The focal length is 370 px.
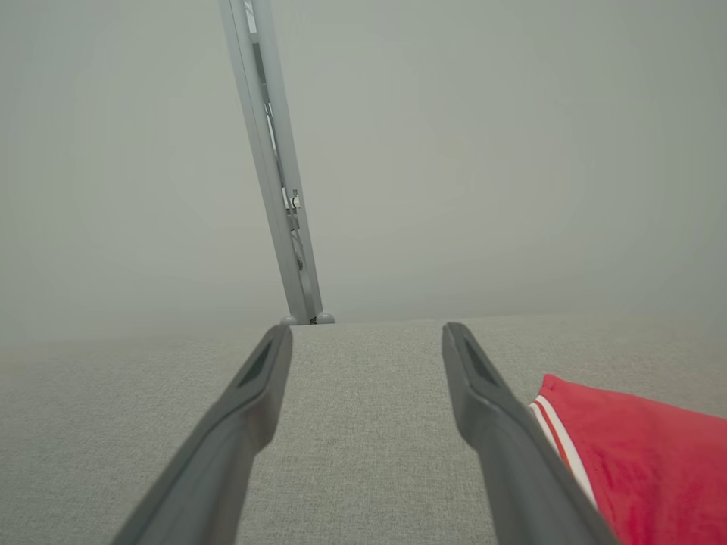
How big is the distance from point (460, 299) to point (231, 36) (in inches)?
24.45

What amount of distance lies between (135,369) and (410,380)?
12.80 inches

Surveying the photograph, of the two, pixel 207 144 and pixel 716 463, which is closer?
pixel 716 463

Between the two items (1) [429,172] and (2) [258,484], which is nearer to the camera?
(2) [258,484]

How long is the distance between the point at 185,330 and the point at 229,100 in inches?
20.08

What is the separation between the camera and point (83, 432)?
1.070 feet

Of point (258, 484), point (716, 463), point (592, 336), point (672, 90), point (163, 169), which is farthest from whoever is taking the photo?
point (163, 169)

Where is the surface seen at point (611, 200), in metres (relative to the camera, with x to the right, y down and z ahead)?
(0.432, -0.126, 0.657)

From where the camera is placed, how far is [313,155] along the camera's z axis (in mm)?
697

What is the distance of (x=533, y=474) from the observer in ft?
0.204

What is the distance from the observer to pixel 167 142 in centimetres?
71.1

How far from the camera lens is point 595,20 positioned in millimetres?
571

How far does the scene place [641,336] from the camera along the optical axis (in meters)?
0.397

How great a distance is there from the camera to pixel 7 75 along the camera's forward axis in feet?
2.283

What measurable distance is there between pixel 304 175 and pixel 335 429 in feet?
1.727

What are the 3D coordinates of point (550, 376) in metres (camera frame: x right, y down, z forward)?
(0.137, 0.077, 0.270)

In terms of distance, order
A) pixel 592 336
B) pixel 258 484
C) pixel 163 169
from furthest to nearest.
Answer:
pixel 163 169
pixel 592 336
pixel 258 484

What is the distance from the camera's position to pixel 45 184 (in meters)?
0.770

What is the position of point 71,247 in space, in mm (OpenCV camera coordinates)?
(-646, -56, 818)

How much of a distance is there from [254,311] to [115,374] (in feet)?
1.328

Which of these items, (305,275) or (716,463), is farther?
(305,275)

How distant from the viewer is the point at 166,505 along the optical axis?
5.4cm

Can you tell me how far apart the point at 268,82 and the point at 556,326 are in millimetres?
598
